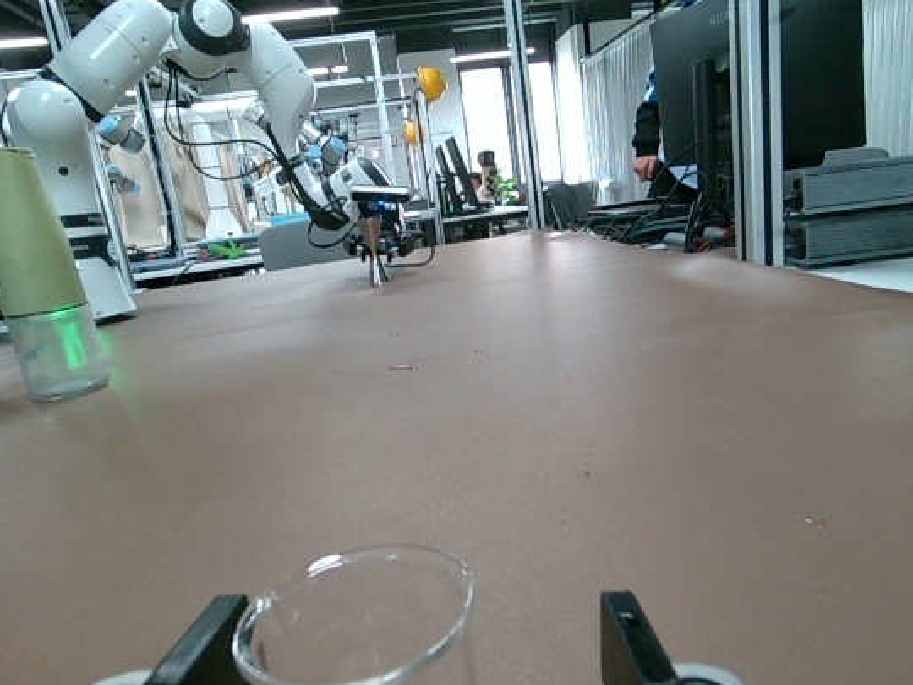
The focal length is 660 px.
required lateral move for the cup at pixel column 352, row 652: left
